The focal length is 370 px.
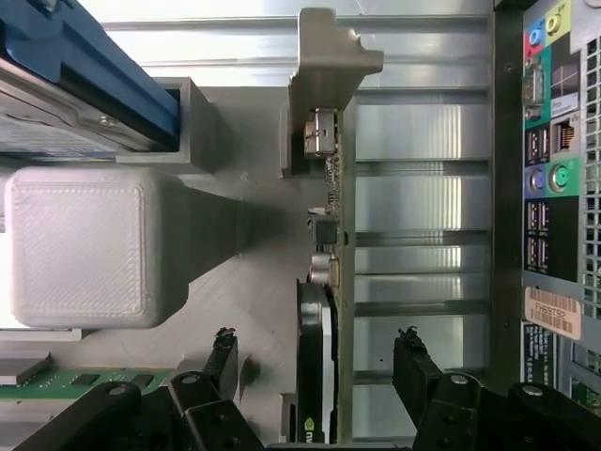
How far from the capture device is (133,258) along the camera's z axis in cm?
6.2

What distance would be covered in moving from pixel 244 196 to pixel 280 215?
0.072 feet

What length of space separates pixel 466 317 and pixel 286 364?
0.10 metres

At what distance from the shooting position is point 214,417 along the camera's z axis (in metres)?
0.08

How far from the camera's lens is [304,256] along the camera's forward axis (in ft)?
0.67

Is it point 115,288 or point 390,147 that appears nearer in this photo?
point 115,288

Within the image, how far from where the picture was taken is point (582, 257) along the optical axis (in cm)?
15.1

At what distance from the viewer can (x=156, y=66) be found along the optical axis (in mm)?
205

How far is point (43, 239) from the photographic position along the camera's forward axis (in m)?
0.06

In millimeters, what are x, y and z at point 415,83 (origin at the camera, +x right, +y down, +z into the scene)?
(64, -81, 203)

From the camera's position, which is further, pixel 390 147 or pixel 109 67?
pixel 390 147

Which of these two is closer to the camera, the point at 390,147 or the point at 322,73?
the point at 322,73

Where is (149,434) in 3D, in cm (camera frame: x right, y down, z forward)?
(-3.6, 4.9, 8.7)

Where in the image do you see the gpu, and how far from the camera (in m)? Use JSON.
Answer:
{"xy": [331, 282], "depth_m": 0.126}

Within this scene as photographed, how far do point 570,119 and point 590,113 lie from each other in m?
0.01

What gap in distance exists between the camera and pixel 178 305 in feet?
0.24

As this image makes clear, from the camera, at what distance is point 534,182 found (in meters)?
0.18

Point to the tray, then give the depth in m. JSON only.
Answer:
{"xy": [254, 302], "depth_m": 0.204}

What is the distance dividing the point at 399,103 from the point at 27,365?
0.798 ft
